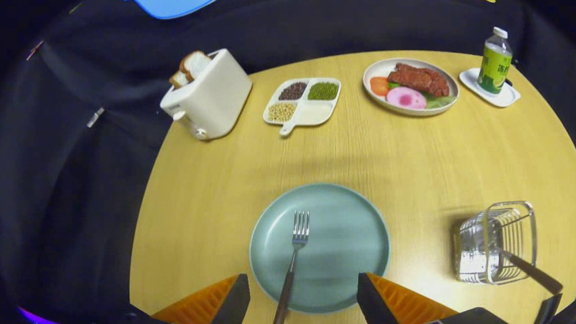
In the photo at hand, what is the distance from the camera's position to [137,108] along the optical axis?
0.691 metres

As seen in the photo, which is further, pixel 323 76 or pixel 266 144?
pixel 323 76

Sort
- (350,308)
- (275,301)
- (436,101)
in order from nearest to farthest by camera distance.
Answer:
(350,308) → (275,301) → (436,101)

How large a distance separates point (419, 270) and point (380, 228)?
8.8cm

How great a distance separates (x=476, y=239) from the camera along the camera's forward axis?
0.527 ft

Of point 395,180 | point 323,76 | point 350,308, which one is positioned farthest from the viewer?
point 323,76

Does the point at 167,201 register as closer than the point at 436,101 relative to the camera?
No

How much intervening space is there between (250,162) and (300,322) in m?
0.336

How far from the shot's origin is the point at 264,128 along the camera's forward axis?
0.472 meters

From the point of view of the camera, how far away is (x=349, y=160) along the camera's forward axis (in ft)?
1.160

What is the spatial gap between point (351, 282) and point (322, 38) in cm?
64.6

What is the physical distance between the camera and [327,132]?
1.323 ft

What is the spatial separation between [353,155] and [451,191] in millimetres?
172

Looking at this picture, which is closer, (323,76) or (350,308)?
(350,308)

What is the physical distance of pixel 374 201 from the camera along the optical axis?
0.299m

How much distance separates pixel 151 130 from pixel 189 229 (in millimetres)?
633

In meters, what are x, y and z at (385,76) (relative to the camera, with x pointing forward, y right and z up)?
(0.424, 0.206, 0.224)

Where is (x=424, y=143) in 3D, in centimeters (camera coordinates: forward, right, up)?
(32.1, 22.4, 4.4)

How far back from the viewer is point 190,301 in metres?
0.089

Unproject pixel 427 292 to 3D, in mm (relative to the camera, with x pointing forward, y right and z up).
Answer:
(197, 182, -188)

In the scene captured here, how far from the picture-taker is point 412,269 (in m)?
0.224

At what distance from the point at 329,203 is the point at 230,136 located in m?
0.299

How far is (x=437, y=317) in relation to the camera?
2.32 inches
